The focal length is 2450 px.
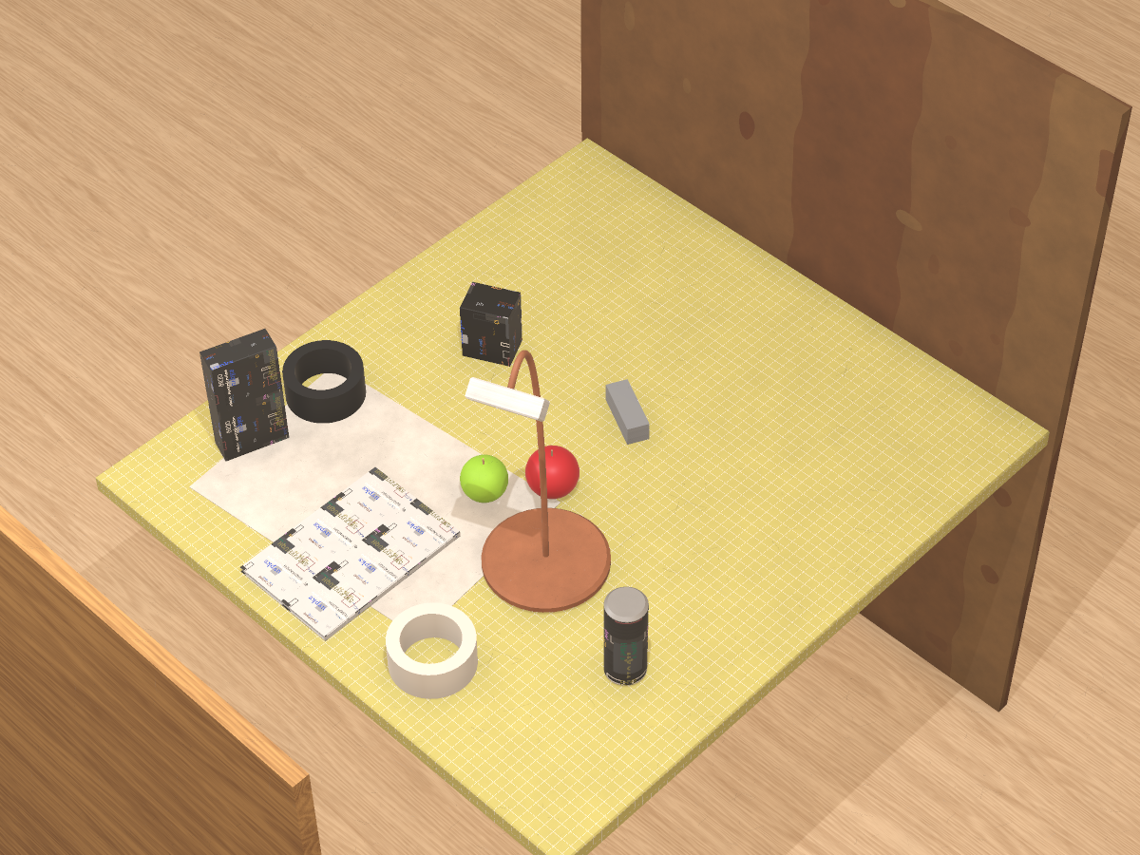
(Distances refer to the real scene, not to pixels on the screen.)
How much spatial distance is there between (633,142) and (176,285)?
43.85 inches

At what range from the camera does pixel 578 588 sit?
10.018 feet

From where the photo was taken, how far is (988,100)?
117.35 inches

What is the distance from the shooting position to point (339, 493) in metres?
3.173

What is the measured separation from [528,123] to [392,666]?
1.884 m

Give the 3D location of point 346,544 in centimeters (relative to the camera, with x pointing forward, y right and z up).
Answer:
(311.6, -28.4, -14.9)

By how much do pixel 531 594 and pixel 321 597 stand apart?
0.262 metres

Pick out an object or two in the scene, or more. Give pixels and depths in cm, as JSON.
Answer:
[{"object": "block", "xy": [627, 411], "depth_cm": 323.9}]

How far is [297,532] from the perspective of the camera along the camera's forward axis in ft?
10.269

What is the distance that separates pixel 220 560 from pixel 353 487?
0.648 ft

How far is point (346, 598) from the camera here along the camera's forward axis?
305.7cm

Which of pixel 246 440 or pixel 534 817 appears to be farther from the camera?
pixel 246 440

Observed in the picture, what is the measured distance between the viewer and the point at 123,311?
429.9cm

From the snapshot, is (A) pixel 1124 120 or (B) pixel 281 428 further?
(B) pixel 281 428

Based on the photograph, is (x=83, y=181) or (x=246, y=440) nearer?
(x=246, y=440)

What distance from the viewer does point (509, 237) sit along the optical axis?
138.09 inches

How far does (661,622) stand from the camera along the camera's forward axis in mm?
3041

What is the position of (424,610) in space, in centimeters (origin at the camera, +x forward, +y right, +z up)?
(299.5, -17.8, -22.3)
